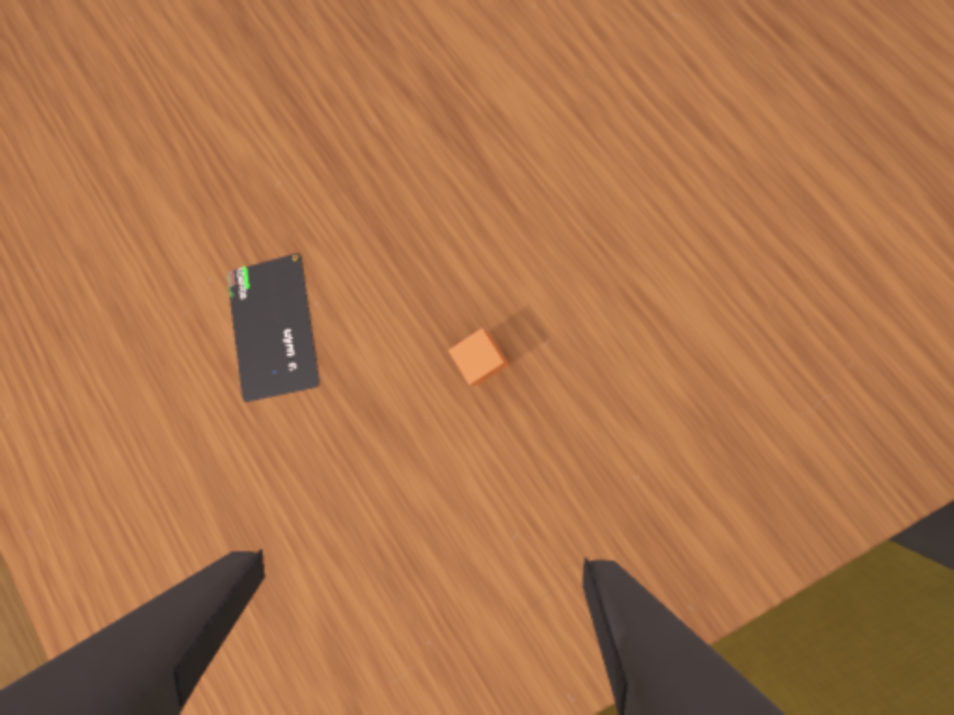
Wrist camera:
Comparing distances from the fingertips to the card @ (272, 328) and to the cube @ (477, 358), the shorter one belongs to the cube.
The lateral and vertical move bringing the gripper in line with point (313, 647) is 3.4 in left and 6.8 in down.
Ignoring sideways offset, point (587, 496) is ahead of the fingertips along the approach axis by 6.0 in.
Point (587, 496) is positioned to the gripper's right.
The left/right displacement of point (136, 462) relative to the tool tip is 8.5 in left.
